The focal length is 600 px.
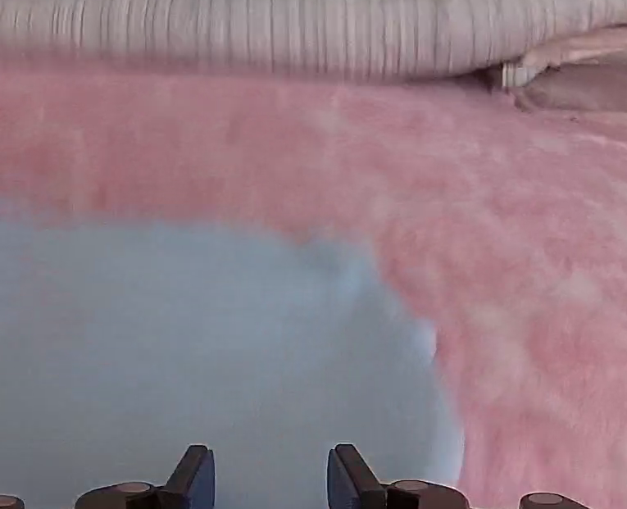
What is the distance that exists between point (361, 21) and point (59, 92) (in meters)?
0.350

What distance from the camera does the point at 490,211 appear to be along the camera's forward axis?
1.474ft

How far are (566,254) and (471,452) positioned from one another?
0.218 m

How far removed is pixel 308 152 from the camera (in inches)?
19.70

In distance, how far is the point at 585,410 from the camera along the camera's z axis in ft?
0.894

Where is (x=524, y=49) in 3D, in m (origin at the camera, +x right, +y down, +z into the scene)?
(0.255, -0.249, 0.684)

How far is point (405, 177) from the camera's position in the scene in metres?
0.478

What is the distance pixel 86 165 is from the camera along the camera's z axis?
438 millimetres

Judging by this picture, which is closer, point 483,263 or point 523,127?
point 483,263

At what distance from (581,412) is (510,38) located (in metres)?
0.543

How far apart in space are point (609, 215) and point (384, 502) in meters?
0.460

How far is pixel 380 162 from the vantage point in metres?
0.498

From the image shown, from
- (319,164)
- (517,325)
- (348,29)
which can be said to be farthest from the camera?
(348,29)

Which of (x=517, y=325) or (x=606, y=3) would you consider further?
(x=606, y=3)

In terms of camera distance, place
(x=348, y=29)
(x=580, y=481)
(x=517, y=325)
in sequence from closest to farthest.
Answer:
(x=580, y=481), (x=517, y=325), (x=348, y=29)

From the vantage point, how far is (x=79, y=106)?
548 mm

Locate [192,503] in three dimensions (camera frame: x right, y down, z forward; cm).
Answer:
(-2.0, 4.1, 9.5)

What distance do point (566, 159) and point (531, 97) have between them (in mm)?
167

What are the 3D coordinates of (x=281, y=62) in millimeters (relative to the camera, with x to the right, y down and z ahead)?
(-36, -233, 724)

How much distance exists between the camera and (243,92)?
61.6 centimetres

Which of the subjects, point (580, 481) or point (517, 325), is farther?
point (517, 325)

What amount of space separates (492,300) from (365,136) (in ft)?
0.802

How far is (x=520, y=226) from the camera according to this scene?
43.4cm
